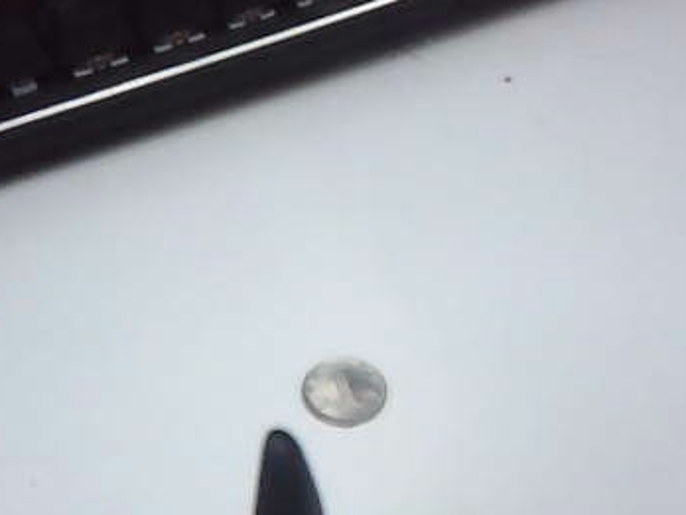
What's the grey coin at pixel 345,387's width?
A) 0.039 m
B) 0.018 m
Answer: B) 0.018 m
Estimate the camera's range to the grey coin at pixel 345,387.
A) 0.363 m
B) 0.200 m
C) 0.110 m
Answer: B) 0.200 m
